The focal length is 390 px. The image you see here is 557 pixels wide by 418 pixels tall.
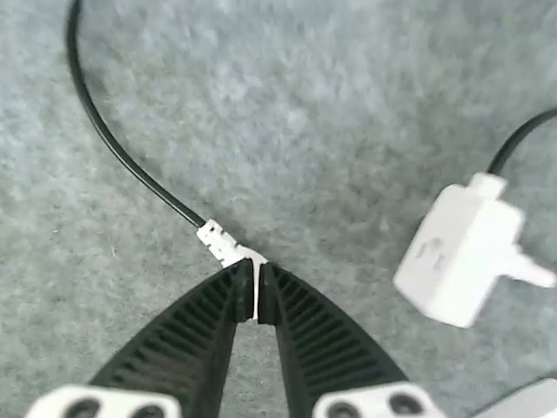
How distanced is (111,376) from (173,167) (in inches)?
3.47

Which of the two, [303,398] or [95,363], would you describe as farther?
[95,363]

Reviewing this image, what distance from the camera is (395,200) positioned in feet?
0.54

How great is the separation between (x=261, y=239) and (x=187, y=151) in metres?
0.05

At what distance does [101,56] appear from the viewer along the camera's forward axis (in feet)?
0.46

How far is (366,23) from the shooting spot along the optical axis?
0.15m

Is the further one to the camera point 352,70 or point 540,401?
point 540,401

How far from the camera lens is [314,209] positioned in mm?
161

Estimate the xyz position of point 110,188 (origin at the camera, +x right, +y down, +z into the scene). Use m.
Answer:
(-0.068, -0.008, 0.150)

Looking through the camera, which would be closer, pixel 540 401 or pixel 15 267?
pixel 15 267

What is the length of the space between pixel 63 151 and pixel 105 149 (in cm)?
1.5

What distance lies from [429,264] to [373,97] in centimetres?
6.8

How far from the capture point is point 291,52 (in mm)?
146

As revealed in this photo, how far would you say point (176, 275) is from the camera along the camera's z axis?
0.16 m

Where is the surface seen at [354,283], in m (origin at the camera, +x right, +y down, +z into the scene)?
(0.029, 0.032, 0.170)

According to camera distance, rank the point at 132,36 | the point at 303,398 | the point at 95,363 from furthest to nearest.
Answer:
1. the point at 95,363
2. the point at 132,36
3. the point at 303,398

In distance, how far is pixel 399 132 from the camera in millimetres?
157

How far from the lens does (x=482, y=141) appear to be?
0.16 meters

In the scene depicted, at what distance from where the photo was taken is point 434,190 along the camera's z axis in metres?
0.16

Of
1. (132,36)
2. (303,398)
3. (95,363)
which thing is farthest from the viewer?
(95,363)

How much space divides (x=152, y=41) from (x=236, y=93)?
0.03 metres

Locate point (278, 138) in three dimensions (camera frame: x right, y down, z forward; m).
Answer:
(-0.003, -0.027, 0.153)
